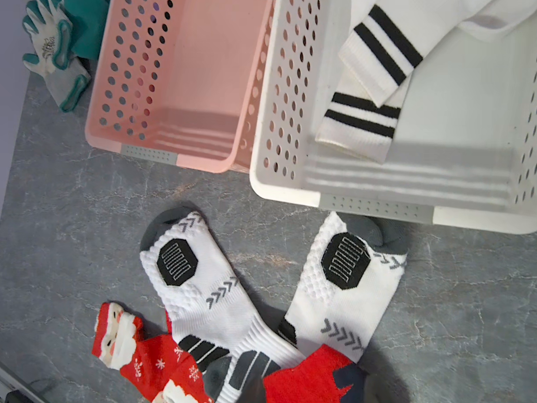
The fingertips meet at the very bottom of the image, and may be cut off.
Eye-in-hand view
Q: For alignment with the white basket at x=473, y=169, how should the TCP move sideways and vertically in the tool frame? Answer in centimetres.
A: 13.7 centimetres to the right, then 1.5 centimetres up.
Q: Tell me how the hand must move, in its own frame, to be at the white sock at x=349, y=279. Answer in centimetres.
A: 3.4 centimetres to the right, then 8.0 centimetres down, then 17.0 centimetres forward.
